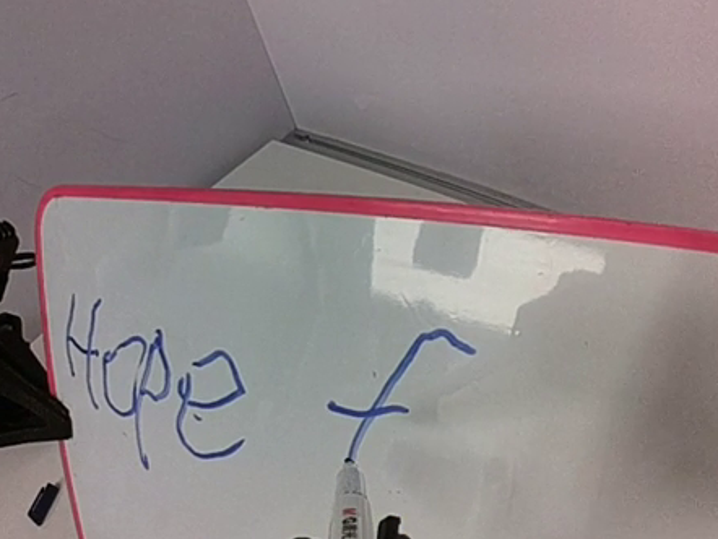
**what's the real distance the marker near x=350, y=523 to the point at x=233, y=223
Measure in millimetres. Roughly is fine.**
About 137 mm.

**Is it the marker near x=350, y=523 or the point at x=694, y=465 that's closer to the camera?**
The marker near x=350, y=523.

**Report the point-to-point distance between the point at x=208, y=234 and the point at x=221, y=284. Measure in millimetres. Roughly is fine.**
About 20 mm.

